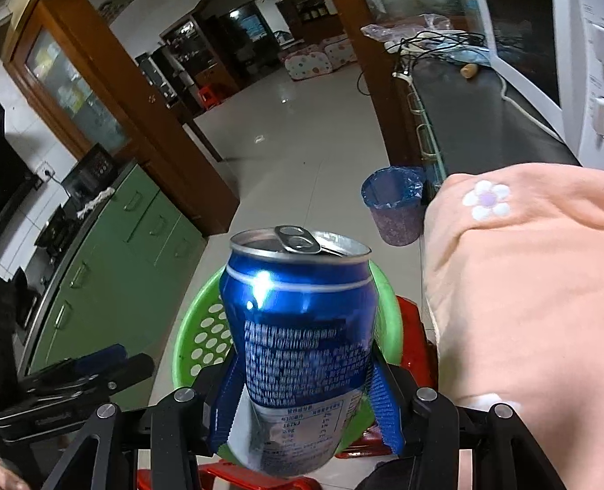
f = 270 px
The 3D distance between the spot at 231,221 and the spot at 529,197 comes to 171.8 centimeters.
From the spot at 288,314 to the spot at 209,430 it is 4.4 centimeters.
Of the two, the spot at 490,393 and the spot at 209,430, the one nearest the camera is the spot at 209,430.
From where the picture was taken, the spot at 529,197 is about 17.7 centimeters away.
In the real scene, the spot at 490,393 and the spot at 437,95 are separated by 46.2 centimeters, point to point.
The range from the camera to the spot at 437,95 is 38.8 centimeters.
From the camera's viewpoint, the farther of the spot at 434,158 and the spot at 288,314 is the spot at 434,158.
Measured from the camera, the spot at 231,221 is 175.8 centimeters away.
